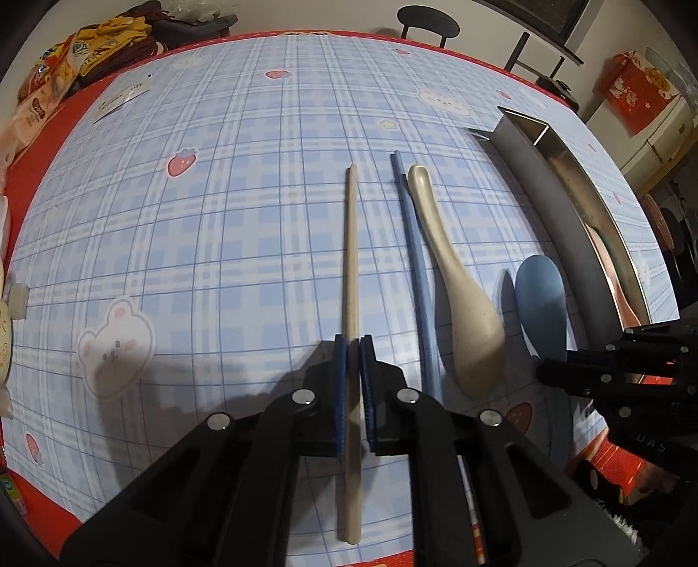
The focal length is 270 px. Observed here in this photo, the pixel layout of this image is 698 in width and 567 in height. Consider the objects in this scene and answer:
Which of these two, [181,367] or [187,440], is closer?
[187,440]

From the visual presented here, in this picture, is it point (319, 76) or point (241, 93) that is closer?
point (241, 93)

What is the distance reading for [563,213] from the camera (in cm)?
16.3

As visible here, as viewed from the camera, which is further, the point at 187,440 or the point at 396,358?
the point at 396,358

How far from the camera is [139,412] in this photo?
96mm

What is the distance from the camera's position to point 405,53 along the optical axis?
30.4cm

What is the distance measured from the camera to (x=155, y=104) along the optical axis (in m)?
0.189

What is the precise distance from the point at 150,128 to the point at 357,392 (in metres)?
0.281

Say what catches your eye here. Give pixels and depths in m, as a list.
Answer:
- beige plastic spoon [463,301]: 0.134 m
- blue plastic spoon [541,305]: 0.126 m
- long beige plastic chopstick [351,244]: 0.150 m
- blue plaid desk [218,218]: 0.146 m
- blue plastic chopstick [415,262]: 0.153 m
- long stainless steel tray [563,210]: 0.162 m

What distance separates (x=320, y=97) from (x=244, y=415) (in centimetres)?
25.9

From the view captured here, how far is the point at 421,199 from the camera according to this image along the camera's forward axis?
16.2cm

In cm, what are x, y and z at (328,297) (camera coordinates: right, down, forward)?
(-1.1, 0.9, 13.8)

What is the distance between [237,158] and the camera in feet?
0.547

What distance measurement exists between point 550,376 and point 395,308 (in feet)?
0.357

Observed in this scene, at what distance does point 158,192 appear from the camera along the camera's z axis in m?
0.147

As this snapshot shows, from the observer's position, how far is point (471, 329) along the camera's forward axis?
0.413 feet

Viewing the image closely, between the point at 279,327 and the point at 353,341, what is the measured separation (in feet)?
0.121

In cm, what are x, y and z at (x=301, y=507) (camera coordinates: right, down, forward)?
(-2.3, 11.0, 9.3)
